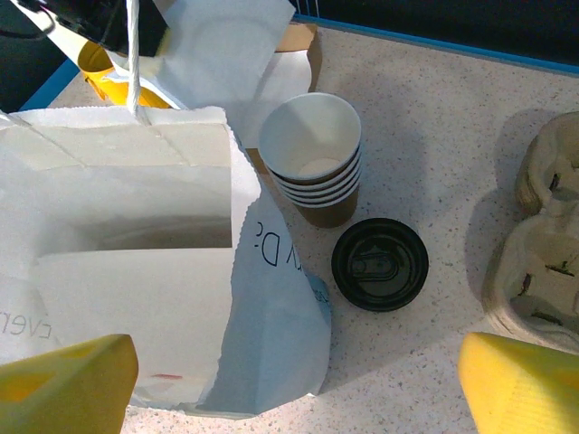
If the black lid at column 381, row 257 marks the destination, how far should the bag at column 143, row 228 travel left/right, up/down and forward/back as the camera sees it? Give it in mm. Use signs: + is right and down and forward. (228, 29, 23)
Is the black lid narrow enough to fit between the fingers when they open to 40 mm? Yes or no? No
